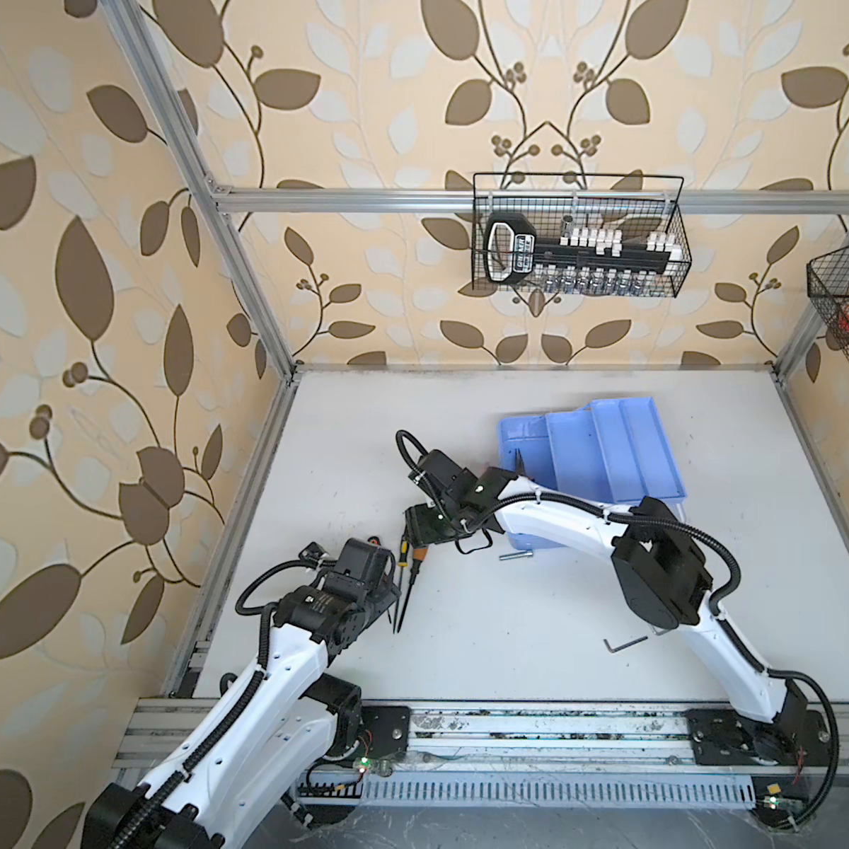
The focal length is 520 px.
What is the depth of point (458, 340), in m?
1.21
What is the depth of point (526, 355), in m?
1.24
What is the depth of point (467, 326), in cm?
117.4
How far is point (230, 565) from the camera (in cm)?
94.8
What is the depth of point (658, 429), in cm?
97.3
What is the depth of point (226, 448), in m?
1.02
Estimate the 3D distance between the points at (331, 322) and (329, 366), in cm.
13.5
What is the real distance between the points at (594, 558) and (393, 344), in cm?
78.6
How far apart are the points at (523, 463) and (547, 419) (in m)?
0.11
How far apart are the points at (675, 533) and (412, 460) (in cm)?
35.9
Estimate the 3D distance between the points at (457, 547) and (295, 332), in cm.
69.2
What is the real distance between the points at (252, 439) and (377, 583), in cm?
63.6
